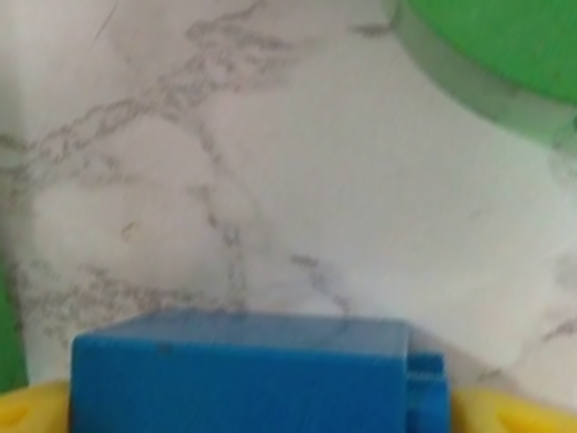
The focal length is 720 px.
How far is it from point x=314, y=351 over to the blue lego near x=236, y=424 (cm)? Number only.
1.2
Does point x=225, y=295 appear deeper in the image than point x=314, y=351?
Yes
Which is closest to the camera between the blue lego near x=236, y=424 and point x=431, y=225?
blue lego near x=236, y=424
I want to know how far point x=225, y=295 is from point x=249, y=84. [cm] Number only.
3.3
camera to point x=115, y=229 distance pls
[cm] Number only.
11.7
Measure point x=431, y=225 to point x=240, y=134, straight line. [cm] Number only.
3.3
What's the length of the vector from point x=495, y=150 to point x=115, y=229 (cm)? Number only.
6.1
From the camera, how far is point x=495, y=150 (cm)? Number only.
10.6
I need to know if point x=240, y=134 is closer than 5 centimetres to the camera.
No
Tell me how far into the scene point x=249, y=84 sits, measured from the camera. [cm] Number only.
11.3
